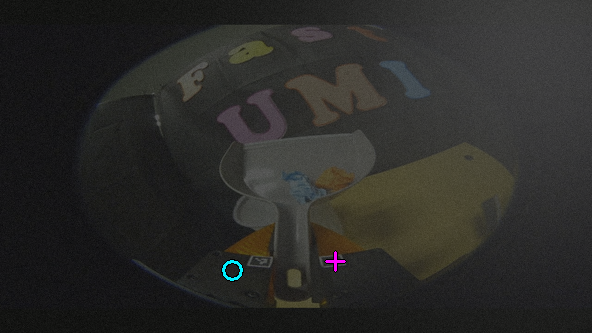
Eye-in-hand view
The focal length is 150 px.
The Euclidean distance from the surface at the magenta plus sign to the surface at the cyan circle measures 57 mm.
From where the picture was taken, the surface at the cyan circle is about 54 mm away.
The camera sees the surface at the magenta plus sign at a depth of 66 mm.
